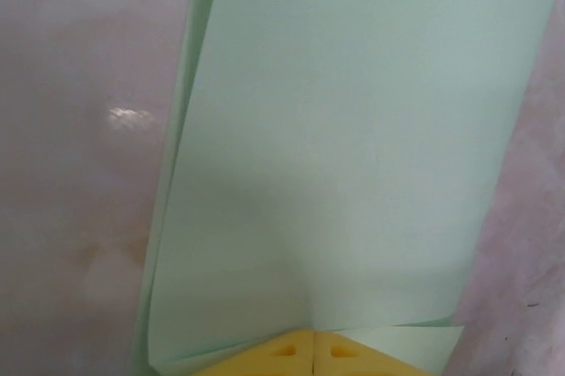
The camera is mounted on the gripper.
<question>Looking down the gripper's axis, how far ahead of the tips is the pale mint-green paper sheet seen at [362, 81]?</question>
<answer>Still 20 millimeters.</answer>
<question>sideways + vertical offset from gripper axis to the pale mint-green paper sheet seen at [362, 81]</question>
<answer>It's 10 millimeters to the right and 58 millimeters up.</answer>
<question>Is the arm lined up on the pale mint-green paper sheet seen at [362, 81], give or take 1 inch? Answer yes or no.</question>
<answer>No</answer>
